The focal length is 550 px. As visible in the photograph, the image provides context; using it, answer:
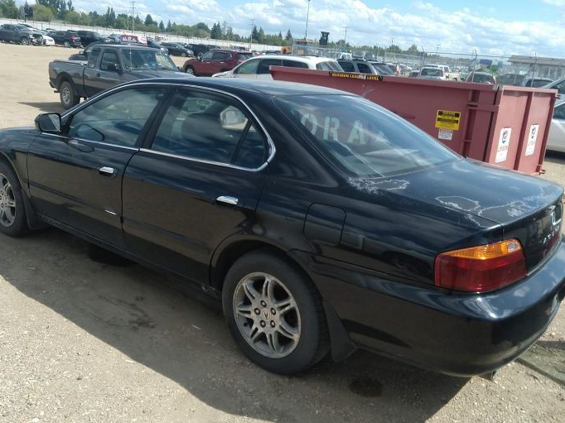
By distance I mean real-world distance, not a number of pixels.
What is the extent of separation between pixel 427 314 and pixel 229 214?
130 cm

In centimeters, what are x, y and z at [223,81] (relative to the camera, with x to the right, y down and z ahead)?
(-41, -90, 377)

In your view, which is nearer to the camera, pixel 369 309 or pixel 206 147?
pixel 369 309

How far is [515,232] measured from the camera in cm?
270

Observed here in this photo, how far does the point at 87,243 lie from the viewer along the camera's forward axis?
511 centimetres

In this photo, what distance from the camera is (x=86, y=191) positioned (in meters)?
4.20

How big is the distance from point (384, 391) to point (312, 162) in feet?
4.61

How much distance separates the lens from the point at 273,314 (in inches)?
124

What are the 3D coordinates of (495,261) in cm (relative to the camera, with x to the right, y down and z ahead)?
(101, 24, 259)

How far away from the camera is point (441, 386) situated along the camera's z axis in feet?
10.7

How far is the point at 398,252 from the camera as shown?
2635 millimetres

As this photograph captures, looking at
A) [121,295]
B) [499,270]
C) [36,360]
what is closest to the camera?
[499,270]

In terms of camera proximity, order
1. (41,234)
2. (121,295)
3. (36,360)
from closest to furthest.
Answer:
(36,360) < (121,295) < (41,234)

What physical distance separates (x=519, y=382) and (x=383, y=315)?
4.16ft

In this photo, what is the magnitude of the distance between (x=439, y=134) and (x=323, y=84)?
83.1 inches

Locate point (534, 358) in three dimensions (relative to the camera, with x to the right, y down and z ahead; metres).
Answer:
(1.68, 0.98, 3.64)

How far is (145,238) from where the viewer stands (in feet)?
12.6

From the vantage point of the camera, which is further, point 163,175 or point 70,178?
point 70,178

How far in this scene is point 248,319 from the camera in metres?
3.34

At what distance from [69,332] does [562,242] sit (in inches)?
127

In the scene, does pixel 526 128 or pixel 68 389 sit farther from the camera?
pixel 526 128

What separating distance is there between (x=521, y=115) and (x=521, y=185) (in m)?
4.70

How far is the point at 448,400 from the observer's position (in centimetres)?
315
